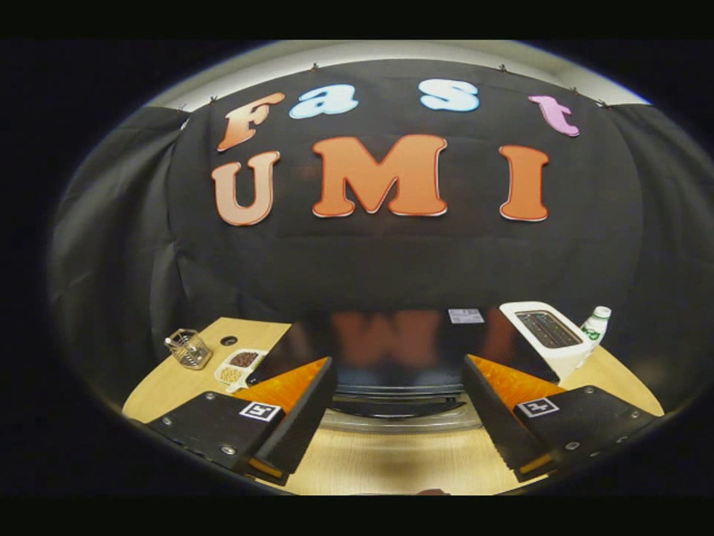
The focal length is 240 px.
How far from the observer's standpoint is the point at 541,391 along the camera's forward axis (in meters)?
0.074

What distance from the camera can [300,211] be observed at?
79.8 cm

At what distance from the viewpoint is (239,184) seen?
818 mm

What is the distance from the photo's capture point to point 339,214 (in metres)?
0.774

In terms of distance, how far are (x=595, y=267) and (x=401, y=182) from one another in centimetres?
85.8

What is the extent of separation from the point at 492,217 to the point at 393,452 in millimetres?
761

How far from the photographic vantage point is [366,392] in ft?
0.712

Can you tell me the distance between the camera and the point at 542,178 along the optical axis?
0.593 meters

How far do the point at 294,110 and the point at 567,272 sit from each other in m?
1.230

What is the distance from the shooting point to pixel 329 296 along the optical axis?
0.865 m

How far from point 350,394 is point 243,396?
6.07 inches

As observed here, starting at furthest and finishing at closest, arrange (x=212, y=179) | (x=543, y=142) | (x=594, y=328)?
(x=212, y=179), (x=543, y=142), (x=594, y=328)

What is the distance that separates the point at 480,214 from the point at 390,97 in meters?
0.553

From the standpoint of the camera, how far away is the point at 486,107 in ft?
1.852

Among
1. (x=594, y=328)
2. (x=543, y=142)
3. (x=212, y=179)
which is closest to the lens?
(x=594, y=328)

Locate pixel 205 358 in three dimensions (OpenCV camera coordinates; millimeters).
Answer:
(-421, 264, 519)

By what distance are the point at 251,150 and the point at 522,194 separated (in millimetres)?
985

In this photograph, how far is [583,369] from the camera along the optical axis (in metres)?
0.331

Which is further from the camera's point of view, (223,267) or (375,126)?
(223,267)

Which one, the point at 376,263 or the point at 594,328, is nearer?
the point at 594,328

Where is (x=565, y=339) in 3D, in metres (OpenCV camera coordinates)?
(0.348, 0.140, 0.283)

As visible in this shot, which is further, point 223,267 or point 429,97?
point 223,267

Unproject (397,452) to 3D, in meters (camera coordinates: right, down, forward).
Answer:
(0.046, 0.326, 0.269)
